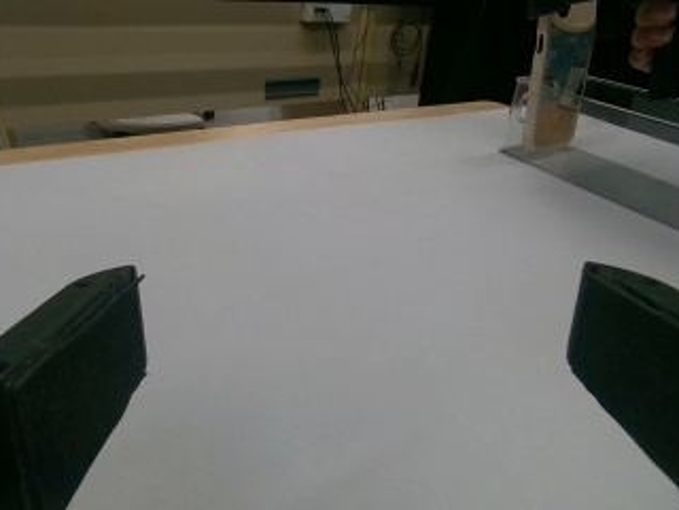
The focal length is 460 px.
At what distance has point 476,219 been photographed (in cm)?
35.3

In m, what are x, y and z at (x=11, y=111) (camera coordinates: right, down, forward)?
(-0.897, -0.392, 1.193)

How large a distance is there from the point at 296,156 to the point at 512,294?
23.7cm

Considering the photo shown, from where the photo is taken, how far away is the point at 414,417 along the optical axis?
195mm

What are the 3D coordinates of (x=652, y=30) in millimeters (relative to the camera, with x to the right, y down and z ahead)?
(242, -174, 371)

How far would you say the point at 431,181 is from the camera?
1.337ft

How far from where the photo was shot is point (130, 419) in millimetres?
176

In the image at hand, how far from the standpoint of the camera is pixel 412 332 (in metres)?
0.239

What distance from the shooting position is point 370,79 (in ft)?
5.746

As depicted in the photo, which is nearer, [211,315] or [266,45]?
[211,315]

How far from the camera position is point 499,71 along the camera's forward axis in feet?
4.494

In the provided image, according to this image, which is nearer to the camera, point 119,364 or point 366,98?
point 119,364

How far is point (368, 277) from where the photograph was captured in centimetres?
27.7

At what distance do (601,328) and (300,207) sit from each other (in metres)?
0.268

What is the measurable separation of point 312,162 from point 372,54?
1.445m

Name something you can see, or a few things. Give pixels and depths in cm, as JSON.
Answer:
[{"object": "metal strip", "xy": [641, 192], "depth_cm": 42.0}, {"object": "case", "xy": [554, 81], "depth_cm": 45.2}]

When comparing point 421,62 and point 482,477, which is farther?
point 421,62

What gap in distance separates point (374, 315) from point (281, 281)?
5.7 centimetres
